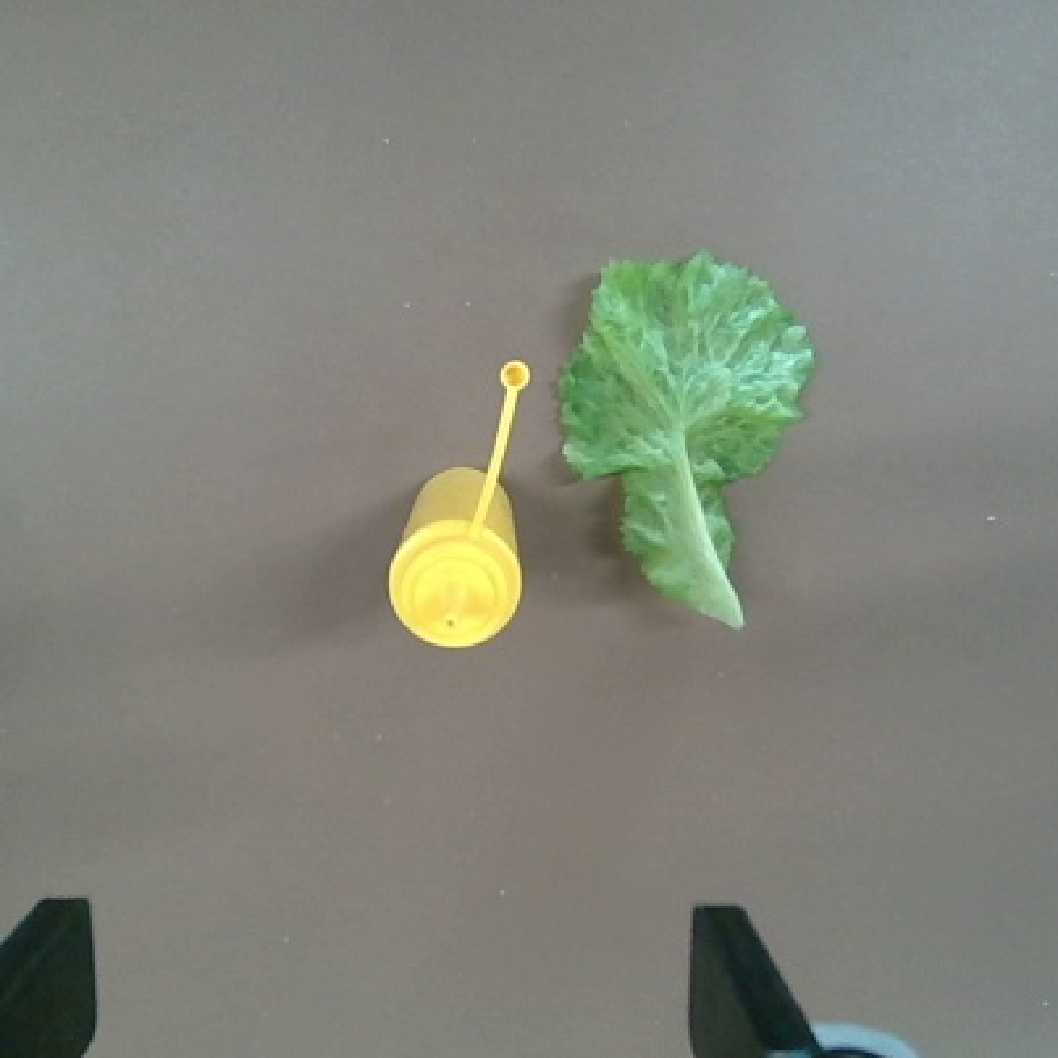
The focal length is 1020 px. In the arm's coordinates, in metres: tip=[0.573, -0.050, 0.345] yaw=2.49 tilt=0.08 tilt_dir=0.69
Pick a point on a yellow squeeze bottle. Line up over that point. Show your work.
Yellow squeeze bottle: pixel (452, 581)
Where the gripper would land: (441, 624)
Error right in the picture ≈ 0.004 m
Error up in the picture ≈ 0.016 m
Picture right, in the arm's axes = (cos(yaw), sin(yaw)) = (cos(2.49), sin(2.49)) = (-0.795, 0.606)
Picture up, in the arm's axes = (-sin(yaw), cos(yaw)) = (-0.606, -0.795)
Move = error right × picture right + error up × picture up = 0.004 × (-0.795, 0.606) + 0.016 × (-0.606, -0.795) = (-0.013, -0.010) m
New position = tip + move = (0.573, -0.050) + (-0.013, -0.010) = (0.560, -0.060) m
Distance to move = √((-0.013)² + (-0.010)²) = 0.016 m
Lined up before moving (within 0.02 m)? 0.016 < 0.02, so yes
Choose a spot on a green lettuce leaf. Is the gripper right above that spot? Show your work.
Green lettuce leaf: pixel (686, 371)
Where the gripper would land: (441, 624)
Error right in the picture ≈ 0.109 m
Error up in the picture ≈ 0.084 m
Picture right, in the arm's axes = (cos(yaw), sin(yaw)) = (cos(2.49), sin(2.49)) = (-0.795, 0.606)
Picture up, in the arm's axes = (-sin(yaw), cos(yaw)) = (-0.606, -0.795)
Move = error right × picture right + error up × picture up = 0.109 × (-0.795, 0.606) + 0.084 × (-0.606, -0.795) = (-0.138, -0.001) m
New position = tip + move = (0.573, -0.050) + (-0.138, -0.001) = (0.435, -0.051) m
Distance to move = √((-0.138)² + (-0.001)²) = 0.138 m
Lined up (within 0.02 m)? 0.138 ≥ 0.02, so no
